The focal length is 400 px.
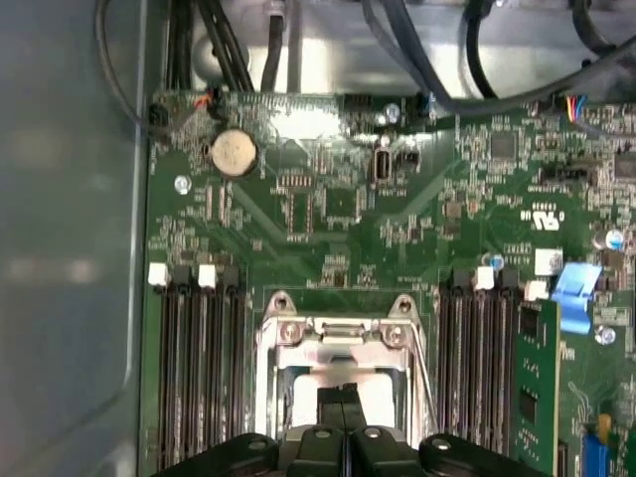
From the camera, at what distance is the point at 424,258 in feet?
0.587

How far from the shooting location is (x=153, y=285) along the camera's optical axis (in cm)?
16.3

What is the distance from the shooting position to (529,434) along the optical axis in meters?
0.159

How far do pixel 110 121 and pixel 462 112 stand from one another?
0.144 meters

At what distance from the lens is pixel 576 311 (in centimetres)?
17.4

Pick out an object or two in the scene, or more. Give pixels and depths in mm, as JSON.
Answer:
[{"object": "board", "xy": [328, 199], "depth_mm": 179}, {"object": "cover", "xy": [343, 341], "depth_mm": 171}]

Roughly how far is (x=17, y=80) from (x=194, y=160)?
0.259 feet

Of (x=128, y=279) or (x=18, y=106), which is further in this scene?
(x=128, y=279)

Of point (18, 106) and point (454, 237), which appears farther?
point (454, 237)

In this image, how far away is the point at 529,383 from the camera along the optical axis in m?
0.161

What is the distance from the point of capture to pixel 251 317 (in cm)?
17.7

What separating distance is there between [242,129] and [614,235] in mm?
170

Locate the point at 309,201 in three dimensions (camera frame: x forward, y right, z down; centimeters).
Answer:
(17.9, -0.3, -1.9)

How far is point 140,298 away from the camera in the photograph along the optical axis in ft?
0.576

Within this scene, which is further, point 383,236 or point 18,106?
point 383,236

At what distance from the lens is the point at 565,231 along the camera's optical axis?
0.180 m

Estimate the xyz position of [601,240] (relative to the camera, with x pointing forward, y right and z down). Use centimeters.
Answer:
(17.8, 13.0, -0.1)

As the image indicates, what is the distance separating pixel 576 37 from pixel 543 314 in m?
0.143
